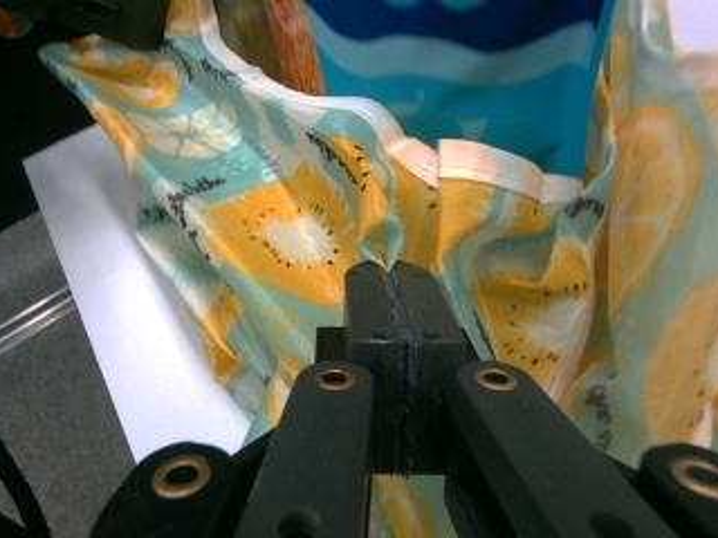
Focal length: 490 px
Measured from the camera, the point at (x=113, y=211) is 23.0 cm away.
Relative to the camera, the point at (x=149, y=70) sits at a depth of 20.0 cm.
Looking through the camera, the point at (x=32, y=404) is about 97.9 cm away.
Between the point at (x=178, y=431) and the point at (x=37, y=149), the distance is 120.4 cm.
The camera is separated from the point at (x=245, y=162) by 16.9 cm.
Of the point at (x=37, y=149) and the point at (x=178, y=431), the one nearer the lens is the point at (x=178, y=431).
